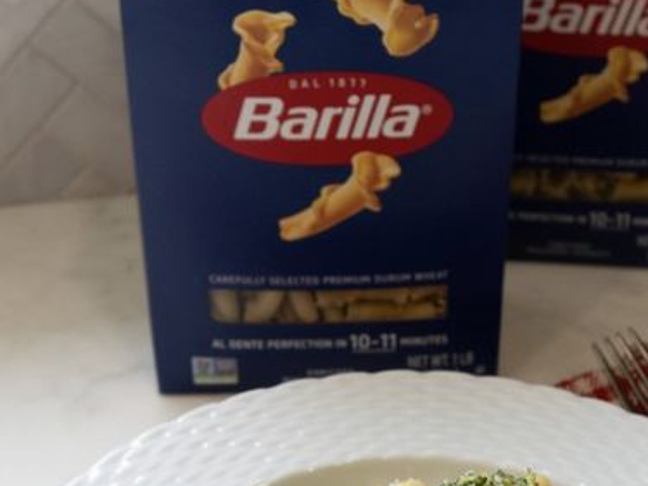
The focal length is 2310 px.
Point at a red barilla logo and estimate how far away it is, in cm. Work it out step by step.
Location: (327, 116)
Edges: (203, 120), (451, 113)
Span in the image = √((451 − 203)² + (120 − 113)²) = 248 px
Real span ≈ 8.7 cm
Depth = focal length × real span ÷ span in the image = 2310 × 8.7 ÷ 248 = 81.0 cm
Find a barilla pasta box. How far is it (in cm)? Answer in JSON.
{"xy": [318, 82], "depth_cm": 79.7}
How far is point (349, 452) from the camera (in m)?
0.809
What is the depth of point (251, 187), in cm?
82.2
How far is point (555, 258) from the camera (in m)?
0.968
